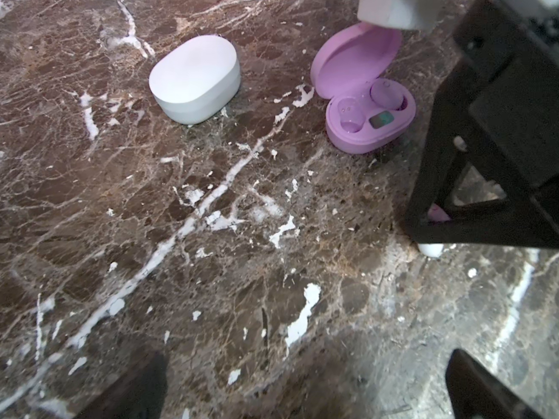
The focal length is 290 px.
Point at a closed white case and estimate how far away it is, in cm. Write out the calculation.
Location: (194, 79)
Edges: (161, 106), (236, 50)
Size in pixels = sqrt((236 - 161)**2 + (106 - 50)**2) = 94 px
Physical size ~ 5.8 cm
Depth = focal length * physical size / size in pixels = 290 * 5.8 / 94 = 17.9 cm
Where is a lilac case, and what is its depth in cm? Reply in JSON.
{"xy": [371, 118], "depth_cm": 17.7}
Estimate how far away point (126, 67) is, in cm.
21.2
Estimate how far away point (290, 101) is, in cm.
20.3
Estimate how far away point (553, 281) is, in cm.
15.9
